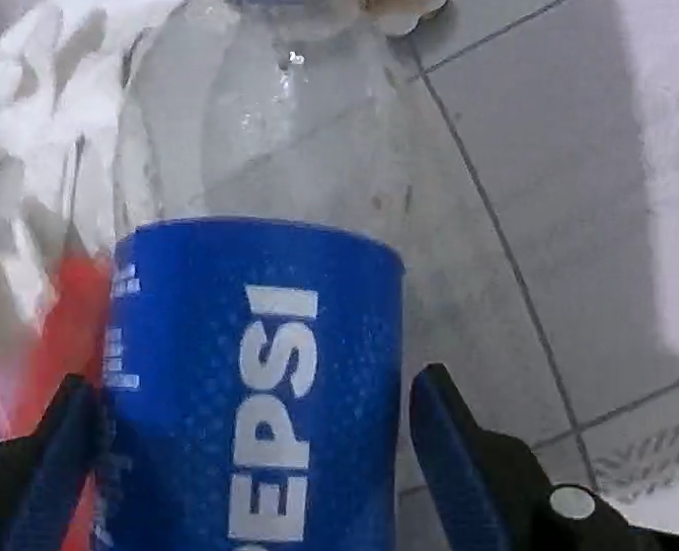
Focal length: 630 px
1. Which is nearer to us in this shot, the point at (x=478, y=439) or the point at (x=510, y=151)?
point at (x=478, y=439)
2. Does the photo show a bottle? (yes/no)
yes
